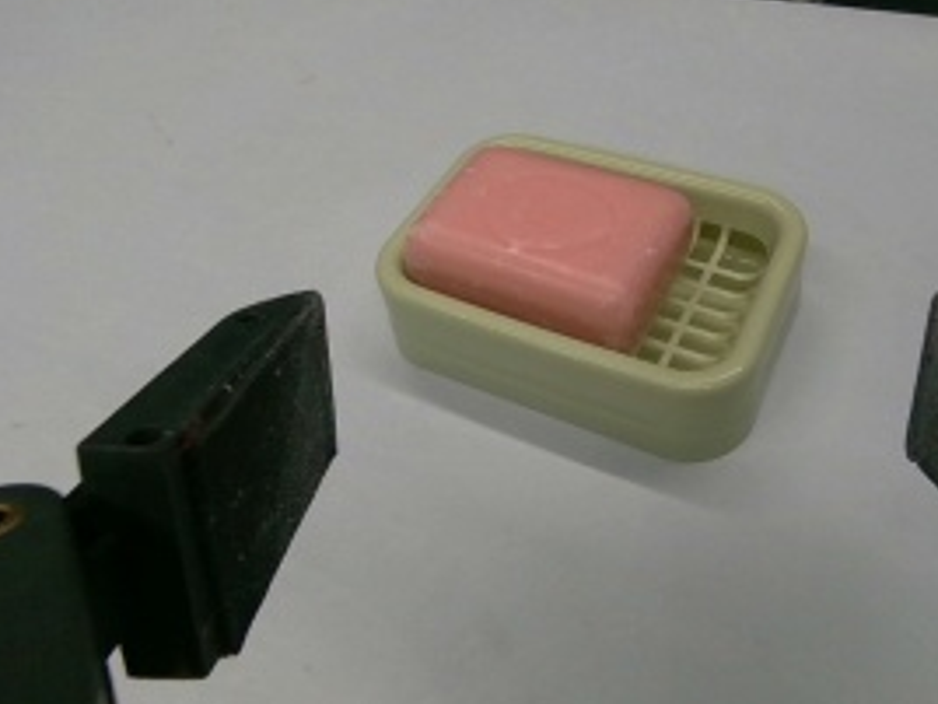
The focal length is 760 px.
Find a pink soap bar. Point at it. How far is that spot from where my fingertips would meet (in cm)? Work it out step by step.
Where the fingertips would meet: pixel (619, 352), depth ≈ 11.2 cm
Pink soap bar: pixel (547, 239), depth ≈ 22.2 cm
Forward = object depth − fingertip depth = 22.2 − 11.2 = 11.0 cm
Right of the fingertips ≈ -1.2 cm
Down from the fingertips ≈ -2.6 cm
Distance = √(forward² + right² + down²) = √(11.0² + (-1.2)² + (-2.6)²) = 11.4 cm
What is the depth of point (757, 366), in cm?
20.3
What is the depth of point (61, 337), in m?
0.277
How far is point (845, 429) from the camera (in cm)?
22.1
